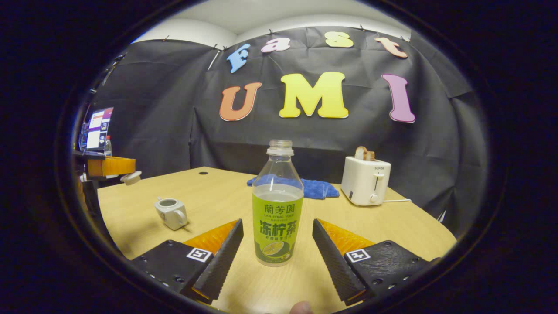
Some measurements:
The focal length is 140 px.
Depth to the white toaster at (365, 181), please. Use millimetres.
363 mm
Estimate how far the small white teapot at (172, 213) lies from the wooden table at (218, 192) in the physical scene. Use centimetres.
25.9 cm
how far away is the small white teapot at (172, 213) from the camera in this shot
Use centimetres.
19.8 cm
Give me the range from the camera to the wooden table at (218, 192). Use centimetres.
45.6 cm
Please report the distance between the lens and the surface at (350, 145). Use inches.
22.6 in
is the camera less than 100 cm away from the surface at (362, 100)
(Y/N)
Y
